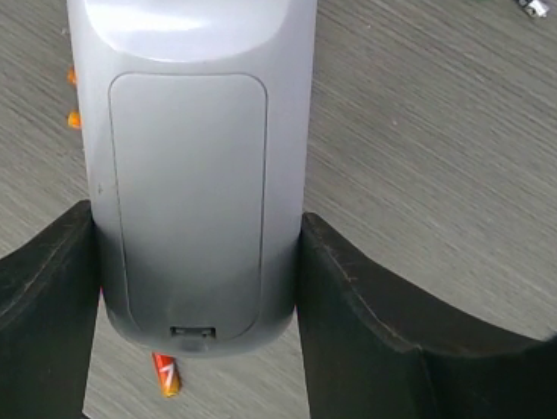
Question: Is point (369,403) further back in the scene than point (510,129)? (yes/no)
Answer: no

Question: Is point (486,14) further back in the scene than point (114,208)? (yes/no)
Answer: yes

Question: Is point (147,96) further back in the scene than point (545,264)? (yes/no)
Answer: no

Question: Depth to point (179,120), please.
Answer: 4.0 inches

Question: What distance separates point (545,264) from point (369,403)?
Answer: 10.8 inches

